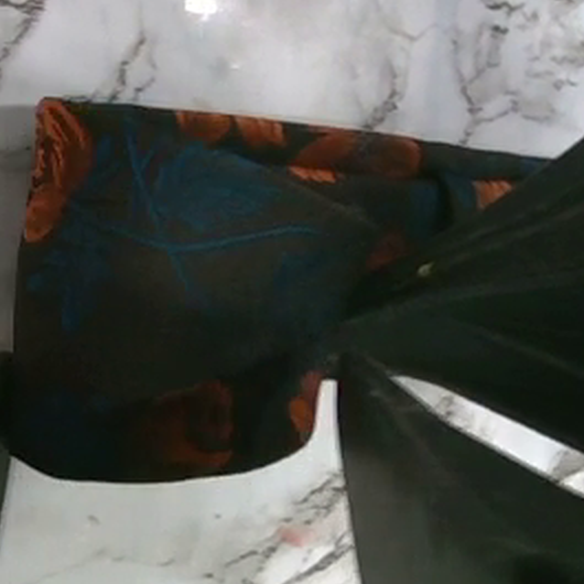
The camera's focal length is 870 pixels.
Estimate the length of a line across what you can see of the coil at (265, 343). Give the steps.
Physical size ~ 7.7 cm
Edge pixels: (252, 468), (290, 124)
Size in pixels = sqrt((290 - 252)**2 + (468 - 124)**2) = 346 px
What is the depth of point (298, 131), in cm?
20.0
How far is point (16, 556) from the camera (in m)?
0.18
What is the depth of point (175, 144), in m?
0.16
